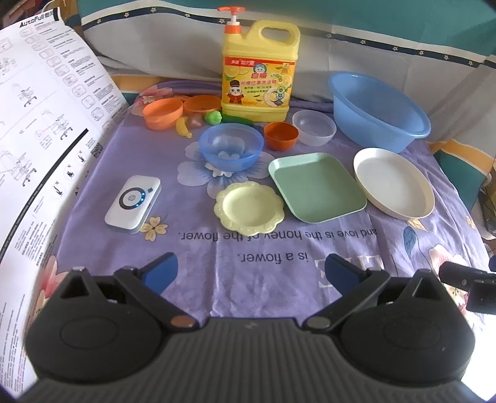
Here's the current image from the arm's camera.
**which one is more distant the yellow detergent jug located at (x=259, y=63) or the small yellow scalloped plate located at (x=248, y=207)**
yellow detergent jug

